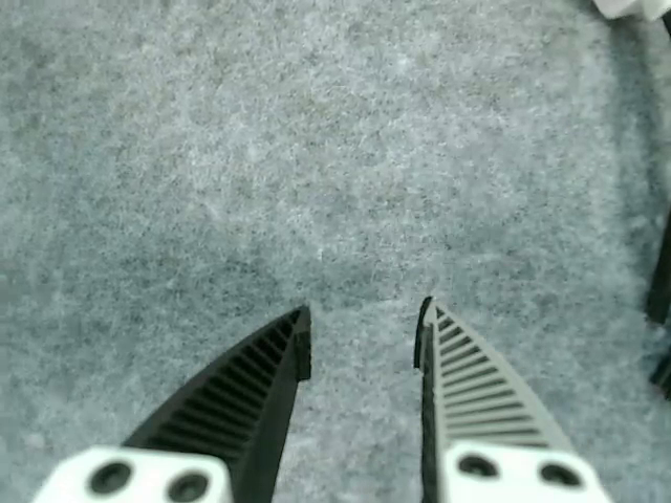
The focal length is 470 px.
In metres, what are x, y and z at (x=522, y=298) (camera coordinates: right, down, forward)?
(0.057, 0.014, 0.144)

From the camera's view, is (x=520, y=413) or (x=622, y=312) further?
(x=622, y=312)

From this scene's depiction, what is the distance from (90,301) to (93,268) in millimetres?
10

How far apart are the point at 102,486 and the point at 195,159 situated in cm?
10.5

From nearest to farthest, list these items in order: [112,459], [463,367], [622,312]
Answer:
1. [112,459]
2. [463,367]
3. [622,312]

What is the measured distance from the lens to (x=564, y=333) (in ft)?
0.468

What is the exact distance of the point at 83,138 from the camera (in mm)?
156

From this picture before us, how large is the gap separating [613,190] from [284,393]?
0.382 ft

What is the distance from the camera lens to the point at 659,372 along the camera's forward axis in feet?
0.457

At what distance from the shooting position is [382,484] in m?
0.140

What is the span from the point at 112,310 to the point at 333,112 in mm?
94

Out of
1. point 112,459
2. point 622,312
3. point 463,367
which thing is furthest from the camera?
point 622,312

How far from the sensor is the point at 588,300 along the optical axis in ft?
0.471

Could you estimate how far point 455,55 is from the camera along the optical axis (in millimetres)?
154

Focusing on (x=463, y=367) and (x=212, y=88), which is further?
(x=212, y=88)

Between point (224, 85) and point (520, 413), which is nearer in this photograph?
point (520, 413)

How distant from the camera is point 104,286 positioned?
0.493 feet

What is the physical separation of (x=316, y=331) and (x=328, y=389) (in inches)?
0.70

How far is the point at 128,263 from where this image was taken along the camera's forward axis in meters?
0.151

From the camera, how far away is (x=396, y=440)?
14.1 cm

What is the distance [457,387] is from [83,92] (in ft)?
0.486

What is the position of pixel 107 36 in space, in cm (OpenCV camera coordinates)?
(-7.6, -7.2, 15.9)

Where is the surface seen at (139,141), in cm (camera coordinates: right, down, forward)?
(-6.3, -3.6, 15.5)
